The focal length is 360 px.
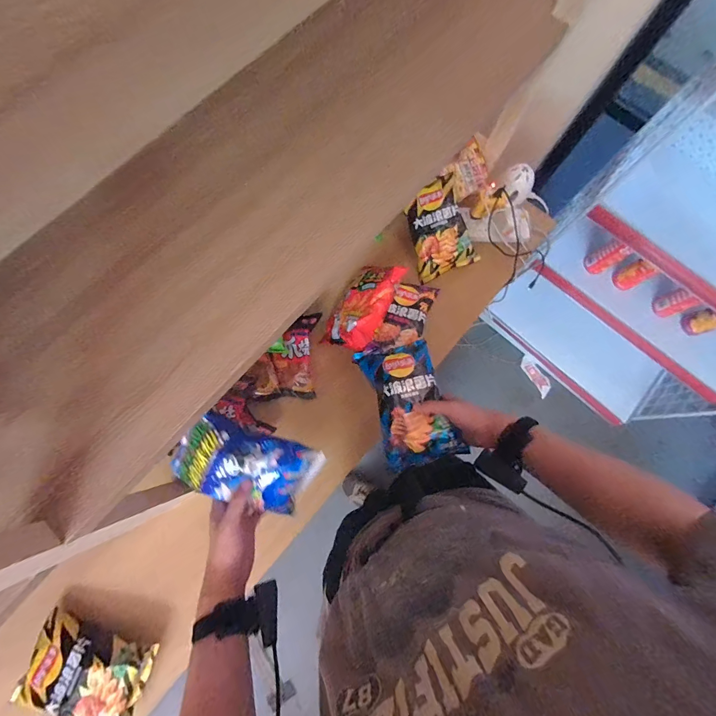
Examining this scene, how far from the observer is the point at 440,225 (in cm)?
73.8

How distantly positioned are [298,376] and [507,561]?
482 mm

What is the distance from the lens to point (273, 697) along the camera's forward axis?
0.427m

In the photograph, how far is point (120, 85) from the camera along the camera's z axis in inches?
27.60

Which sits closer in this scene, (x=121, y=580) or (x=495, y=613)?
(x=495, y=613)

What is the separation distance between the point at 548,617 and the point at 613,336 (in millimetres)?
1251

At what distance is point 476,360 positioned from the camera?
5.194ft

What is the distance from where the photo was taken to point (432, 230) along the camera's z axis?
0.745 metres

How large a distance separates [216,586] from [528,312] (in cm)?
127.5

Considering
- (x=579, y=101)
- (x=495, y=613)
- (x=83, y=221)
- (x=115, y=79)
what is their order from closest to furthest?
(x=495, y=613) < (x=83, y=221) < (x=115, y=79) < (x=579, y=101)

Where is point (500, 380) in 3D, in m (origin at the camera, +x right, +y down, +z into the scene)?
(0.625, 0.096, 1.581)

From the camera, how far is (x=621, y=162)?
1.002 m

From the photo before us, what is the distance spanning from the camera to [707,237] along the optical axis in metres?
1.001

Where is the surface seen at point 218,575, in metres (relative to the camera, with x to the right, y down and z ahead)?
(-0.180, 0.279, 0.463)

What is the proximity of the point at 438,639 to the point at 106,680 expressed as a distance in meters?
0.628

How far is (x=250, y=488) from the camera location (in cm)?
50.8

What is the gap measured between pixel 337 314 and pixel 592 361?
1.086 meters

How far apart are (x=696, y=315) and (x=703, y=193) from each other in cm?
32.5

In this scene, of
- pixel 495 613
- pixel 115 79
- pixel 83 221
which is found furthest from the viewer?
pixel 115 79

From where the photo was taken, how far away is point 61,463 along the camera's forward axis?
35.6 centimetres

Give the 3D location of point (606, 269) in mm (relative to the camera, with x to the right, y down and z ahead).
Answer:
(729, -262, 1051)

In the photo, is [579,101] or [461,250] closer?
[461,250]

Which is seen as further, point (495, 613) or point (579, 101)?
point (579, 101)
